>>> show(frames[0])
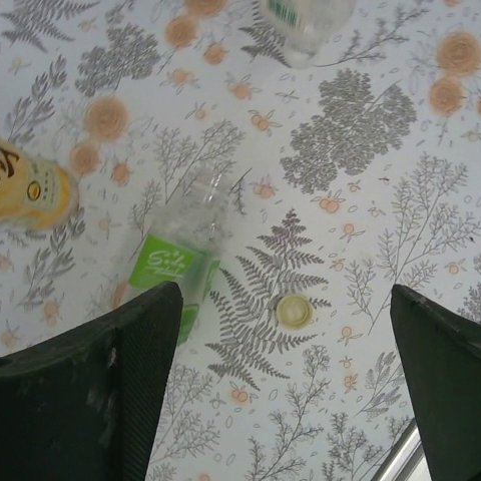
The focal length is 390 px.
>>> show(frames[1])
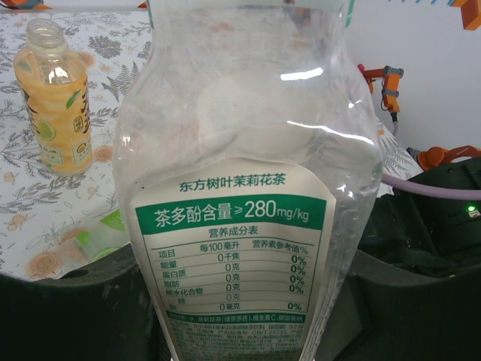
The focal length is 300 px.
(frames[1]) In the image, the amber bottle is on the left.
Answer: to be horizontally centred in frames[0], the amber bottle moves right.
